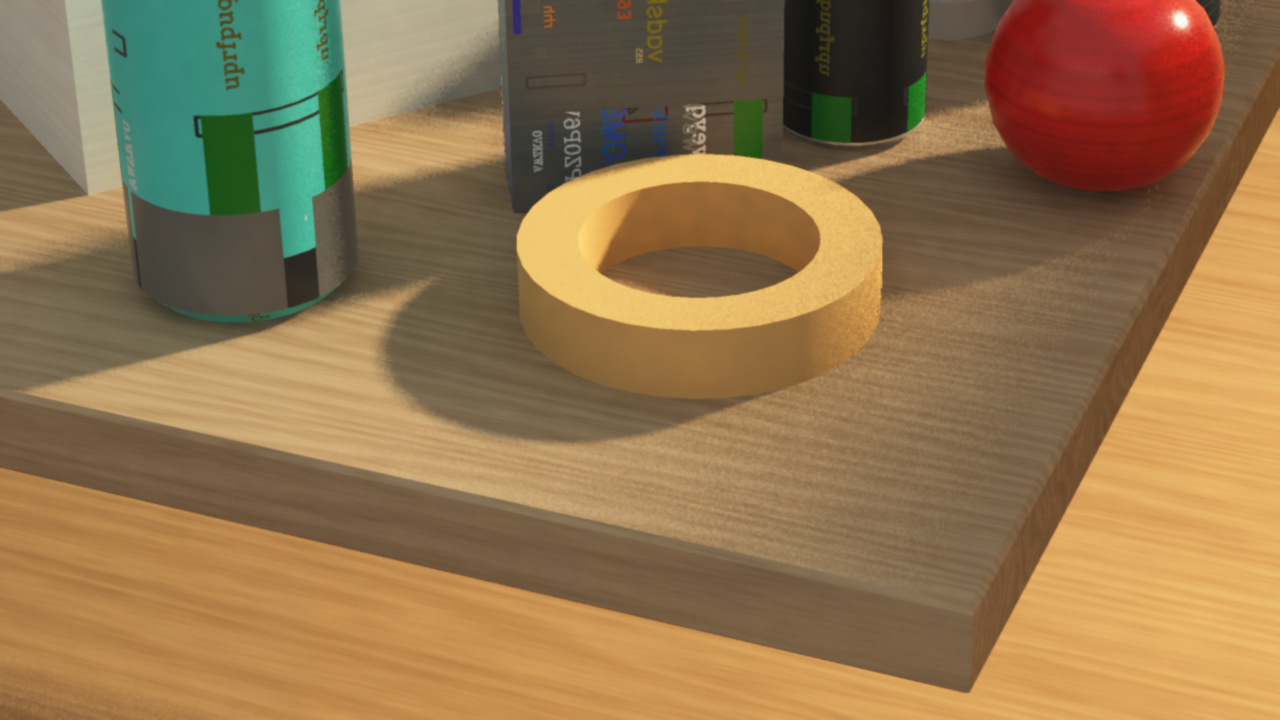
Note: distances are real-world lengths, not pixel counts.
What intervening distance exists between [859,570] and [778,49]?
0.228 metres

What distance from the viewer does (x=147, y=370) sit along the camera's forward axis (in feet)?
3.061

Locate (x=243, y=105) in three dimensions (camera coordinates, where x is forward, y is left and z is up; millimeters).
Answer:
(913, 119, 77)

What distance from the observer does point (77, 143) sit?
1028 mm

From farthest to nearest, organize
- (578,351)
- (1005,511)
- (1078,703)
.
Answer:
(1078,703), (578,351), (1005,511)

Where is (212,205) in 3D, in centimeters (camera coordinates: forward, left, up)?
(92.9, 13.1, 4.7)

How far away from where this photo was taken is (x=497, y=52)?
43.01 inches

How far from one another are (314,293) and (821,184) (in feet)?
0.547

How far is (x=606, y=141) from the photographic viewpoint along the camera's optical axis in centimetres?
100.7

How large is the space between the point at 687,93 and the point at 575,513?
0.195 meters

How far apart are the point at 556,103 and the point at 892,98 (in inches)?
4.83

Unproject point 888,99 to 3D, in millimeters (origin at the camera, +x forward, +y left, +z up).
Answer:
(1041, -85, 89)

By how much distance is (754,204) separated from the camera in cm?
98.2

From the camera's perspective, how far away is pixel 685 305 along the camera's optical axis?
3.000 feet

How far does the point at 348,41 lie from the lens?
1058mm

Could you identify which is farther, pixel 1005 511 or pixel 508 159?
pixel 508 159

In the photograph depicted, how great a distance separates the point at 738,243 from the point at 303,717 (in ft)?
3.114

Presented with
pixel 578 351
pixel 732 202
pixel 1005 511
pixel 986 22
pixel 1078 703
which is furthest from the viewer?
pixel 1078 703

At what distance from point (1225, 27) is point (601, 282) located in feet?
1.072

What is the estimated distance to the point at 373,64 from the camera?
106.8cm

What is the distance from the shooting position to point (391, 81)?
107.5 centimetres

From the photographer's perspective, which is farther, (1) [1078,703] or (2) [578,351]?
(1) [1078,703]

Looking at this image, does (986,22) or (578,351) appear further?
(986,22)
